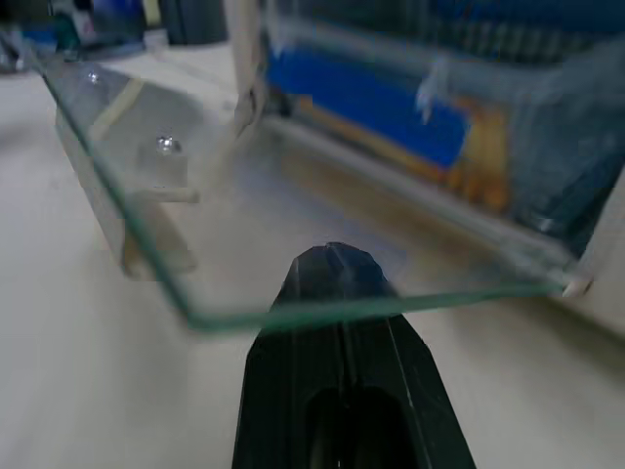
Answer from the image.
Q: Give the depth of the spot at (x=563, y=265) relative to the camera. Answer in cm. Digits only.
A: 13.6
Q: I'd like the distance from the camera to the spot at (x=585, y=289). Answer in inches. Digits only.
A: 5.2
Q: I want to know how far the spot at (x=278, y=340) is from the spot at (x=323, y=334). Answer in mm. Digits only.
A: 8
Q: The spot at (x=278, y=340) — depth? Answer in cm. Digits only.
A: 6.3
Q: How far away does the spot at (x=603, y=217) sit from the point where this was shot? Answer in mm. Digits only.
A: 122
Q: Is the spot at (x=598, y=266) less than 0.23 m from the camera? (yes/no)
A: Yes.
